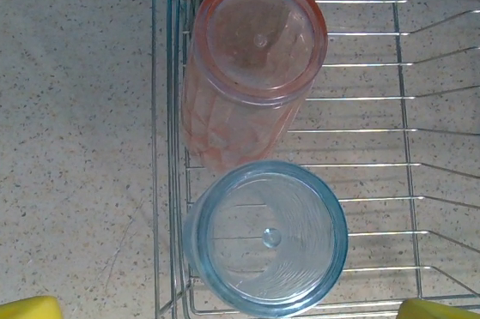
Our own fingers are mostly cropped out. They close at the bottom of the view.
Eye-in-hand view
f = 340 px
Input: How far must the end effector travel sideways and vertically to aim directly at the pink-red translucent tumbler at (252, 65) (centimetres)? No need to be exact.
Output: right: 1 / up: 6
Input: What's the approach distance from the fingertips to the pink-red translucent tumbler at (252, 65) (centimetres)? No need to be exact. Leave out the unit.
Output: 9
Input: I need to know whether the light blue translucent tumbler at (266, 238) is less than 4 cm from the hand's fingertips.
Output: no
